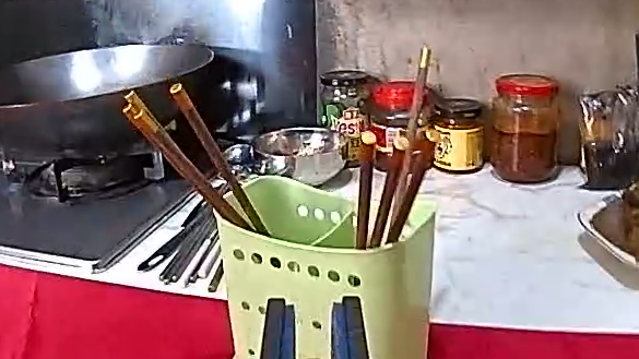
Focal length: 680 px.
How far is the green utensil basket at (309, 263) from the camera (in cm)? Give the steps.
Real size ≈ 14.0 cm
Opposite edges: (225, 271), (430, 280)
Size in the image = √((430 − 225)² + (280 − 271)²) = 205 px
Distance = focal length × real size / size in the image = 680 × 14.0 / 205 = 46.4 cm
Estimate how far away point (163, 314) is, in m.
0.576
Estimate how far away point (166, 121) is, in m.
0.836
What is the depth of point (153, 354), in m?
0.516
